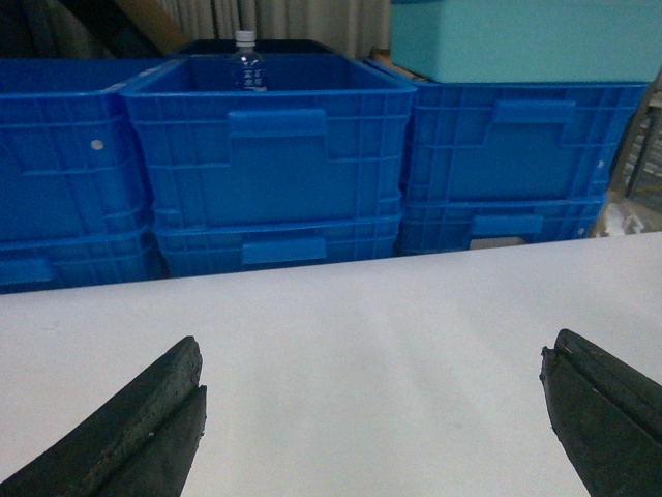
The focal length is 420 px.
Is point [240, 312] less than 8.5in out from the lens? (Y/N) N
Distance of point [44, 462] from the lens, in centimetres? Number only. 6.8
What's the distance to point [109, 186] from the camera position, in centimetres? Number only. 45.6
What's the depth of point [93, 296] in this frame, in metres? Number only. 0.473
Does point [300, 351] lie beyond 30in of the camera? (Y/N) N
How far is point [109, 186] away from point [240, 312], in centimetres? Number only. 19.9
